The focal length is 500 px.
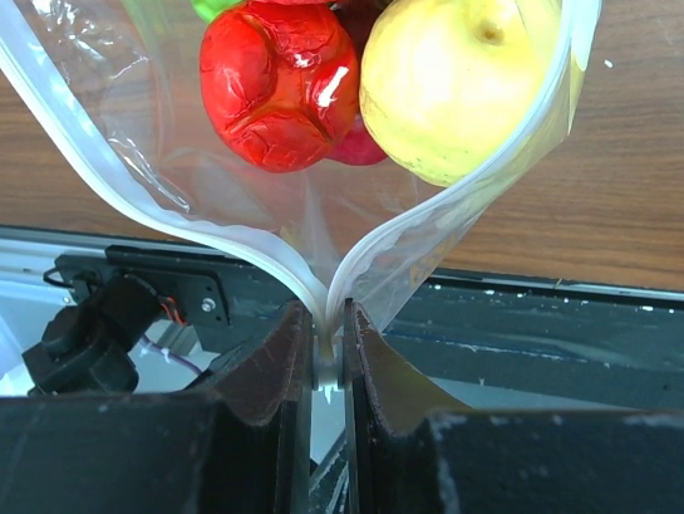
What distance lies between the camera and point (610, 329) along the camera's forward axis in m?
0.39

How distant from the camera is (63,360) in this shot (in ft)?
1.33

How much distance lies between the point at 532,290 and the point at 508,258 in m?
0.04

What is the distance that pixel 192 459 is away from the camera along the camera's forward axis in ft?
0.10

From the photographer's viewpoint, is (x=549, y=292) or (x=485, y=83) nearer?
(x=485, y=83)

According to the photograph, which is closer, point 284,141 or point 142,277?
point 284,141

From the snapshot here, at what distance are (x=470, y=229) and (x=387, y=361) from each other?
29.3cm

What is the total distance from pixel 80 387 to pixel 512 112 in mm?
406

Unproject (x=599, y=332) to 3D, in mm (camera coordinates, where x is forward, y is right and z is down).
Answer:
(397, 206, 60)

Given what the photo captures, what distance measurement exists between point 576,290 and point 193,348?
0.40m

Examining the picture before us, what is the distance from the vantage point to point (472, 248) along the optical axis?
1.264 ft

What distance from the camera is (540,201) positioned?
1.139ft

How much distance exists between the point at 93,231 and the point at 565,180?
0.44m

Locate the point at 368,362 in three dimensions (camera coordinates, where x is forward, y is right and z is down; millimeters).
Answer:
(98, 5, 21)

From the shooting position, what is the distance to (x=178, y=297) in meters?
0.51

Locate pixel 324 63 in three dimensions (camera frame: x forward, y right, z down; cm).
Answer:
(18.6, -0.7, -7.3)

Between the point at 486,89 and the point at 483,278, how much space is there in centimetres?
26.1

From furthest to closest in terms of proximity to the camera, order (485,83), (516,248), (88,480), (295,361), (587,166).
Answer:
(516,248)
(587,166)
(485,83)
(295,361)
(88,480)

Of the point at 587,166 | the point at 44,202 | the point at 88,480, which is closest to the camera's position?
the point at 88,480

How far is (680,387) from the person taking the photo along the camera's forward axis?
1.325 ft

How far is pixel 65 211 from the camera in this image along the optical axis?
492 millimetres

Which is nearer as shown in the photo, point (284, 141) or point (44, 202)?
point (284, 141)

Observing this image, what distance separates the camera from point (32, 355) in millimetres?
419
